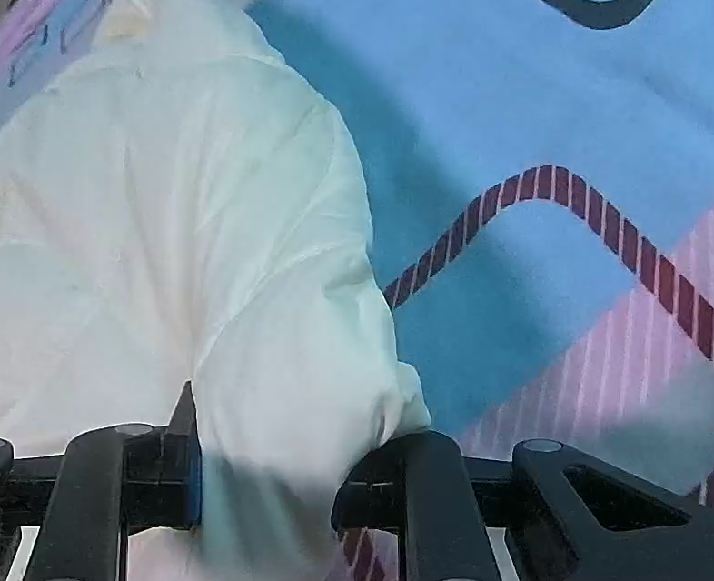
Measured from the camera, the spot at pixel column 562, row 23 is 8 in away.
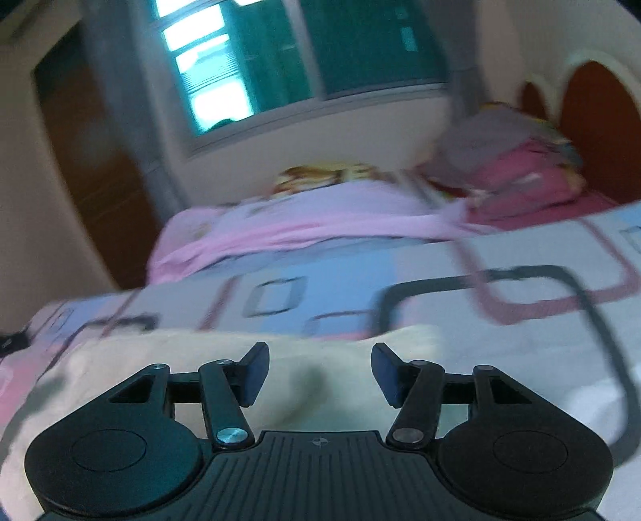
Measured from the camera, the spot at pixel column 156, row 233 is 69 in away.
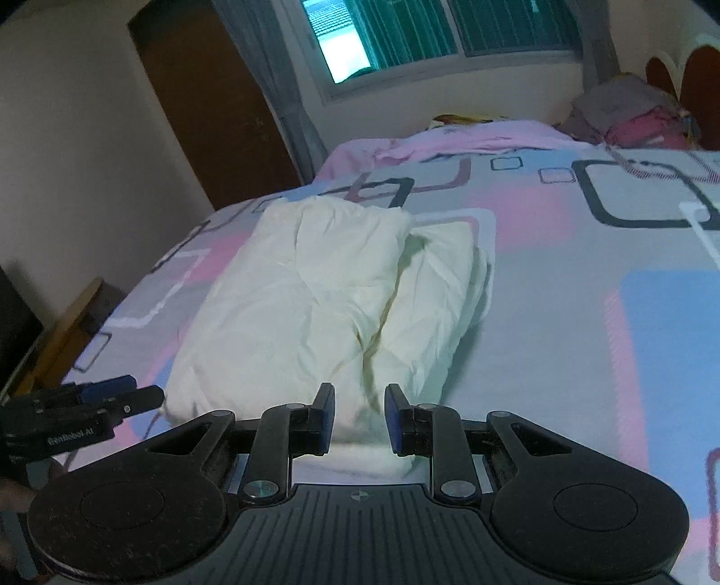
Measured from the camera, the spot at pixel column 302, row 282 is 9 in away.
